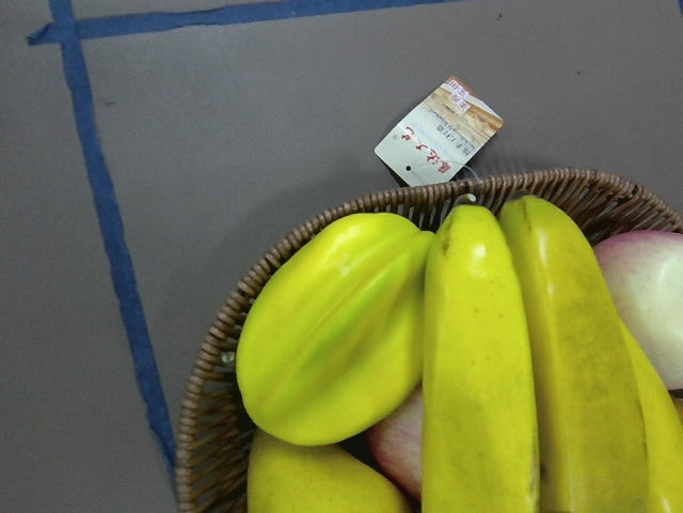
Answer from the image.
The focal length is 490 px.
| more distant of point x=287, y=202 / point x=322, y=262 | point x=287, y=202 |
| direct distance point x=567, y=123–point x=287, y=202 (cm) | 19 |
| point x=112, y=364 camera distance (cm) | 23 |
